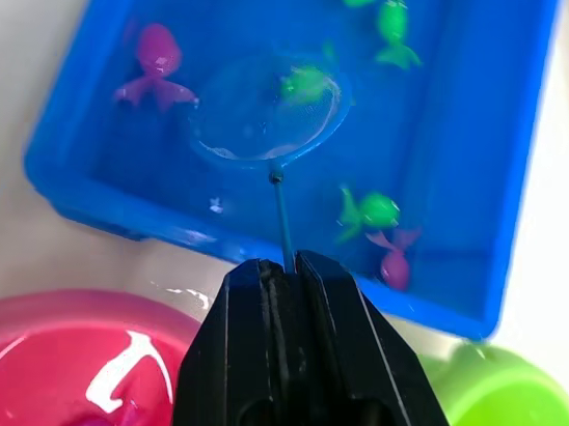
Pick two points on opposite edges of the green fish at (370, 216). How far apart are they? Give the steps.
True span ≈ 3.4 cm
Endpoints: (341, 214), (398, 218)
Apparent span = √((398 − 341)² + (218 − 214)²) = 57 px
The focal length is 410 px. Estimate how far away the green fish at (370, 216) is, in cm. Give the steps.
Distance = focal length × true span / apparent span = 410 × 3.4 / 57 = 24.5 cm
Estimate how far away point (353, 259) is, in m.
0.23
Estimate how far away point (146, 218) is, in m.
0.13
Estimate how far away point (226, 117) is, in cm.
20.3
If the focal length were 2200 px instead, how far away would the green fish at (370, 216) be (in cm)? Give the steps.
Distance = focal length × true span / apparent span = 2200 × 3.4 / 57 = 131.2 cm
